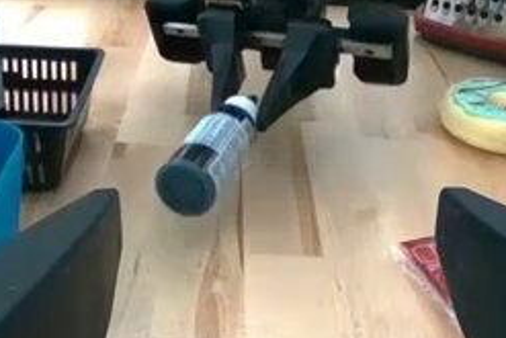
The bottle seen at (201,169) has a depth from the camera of 35.1 cm.
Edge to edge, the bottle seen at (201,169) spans 3.3 cm.
